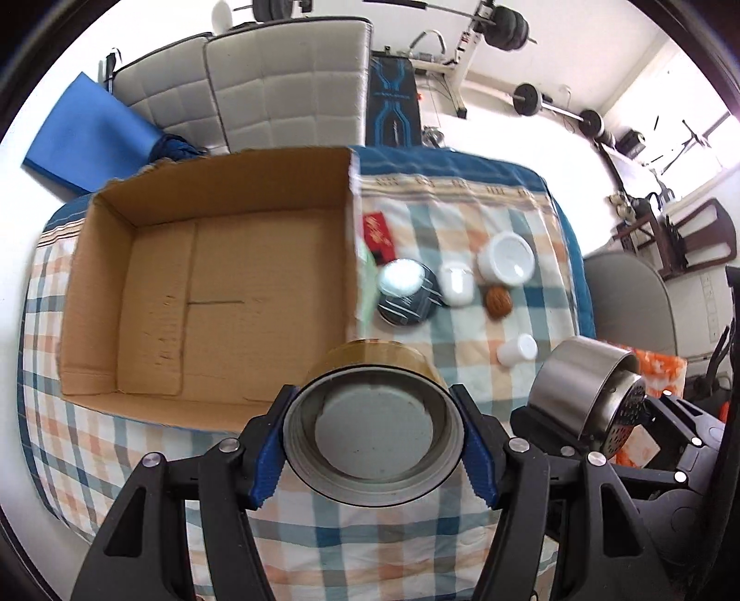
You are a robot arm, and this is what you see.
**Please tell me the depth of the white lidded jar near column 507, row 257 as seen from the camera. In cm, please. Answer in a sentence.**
The distance from the camera to the white lidded jar near column 507, row 257 is 31.9 centimetres.

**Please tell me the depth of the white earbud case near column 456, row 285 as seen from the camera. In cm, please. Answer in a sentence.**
The distance from the camera to the white earbud case near column 456, row 285 is 32.4 centimetres.

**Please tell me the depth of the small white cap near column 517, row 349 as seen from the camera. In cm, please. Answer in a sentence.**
The distance from the camera to the small white cap near column 517, row 349 is 29.0 centimetres.

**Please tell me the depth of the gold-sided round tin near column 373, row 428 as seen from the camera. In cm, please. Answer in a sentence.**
The distance from the camera to the gold-sided round tin near column 373, row 428 is 9.6 centimetres.

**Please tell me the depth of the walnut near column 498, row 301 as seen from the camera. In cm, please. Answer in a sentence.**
The distance from the camera to the walnut near column 498, row 301 is 32.0 centimetres.

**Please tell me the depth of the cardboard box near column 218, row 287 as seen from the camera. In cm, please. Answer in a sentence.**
The distance from the camera to the cardboard box near column 218, row 287 is 30.3 centimetres.

